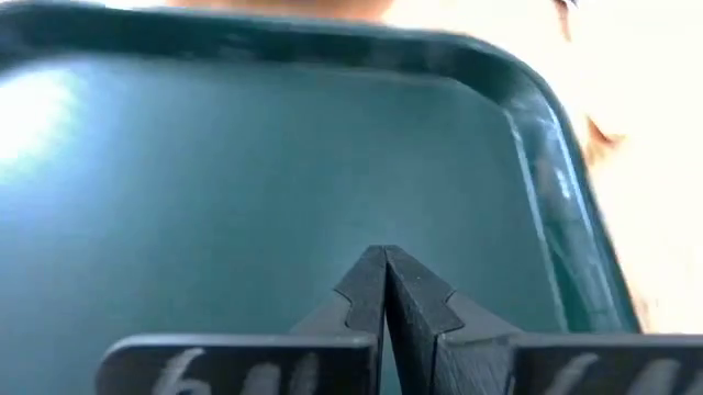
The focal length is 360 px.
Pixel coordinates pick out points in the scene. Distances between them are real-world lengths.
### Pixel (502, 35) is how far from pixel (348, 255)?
0.190 metres or so.

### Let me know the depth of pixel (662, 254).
Maybe 0.183 metres.

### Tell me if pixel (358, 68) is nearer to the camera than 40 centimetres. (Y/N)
Y

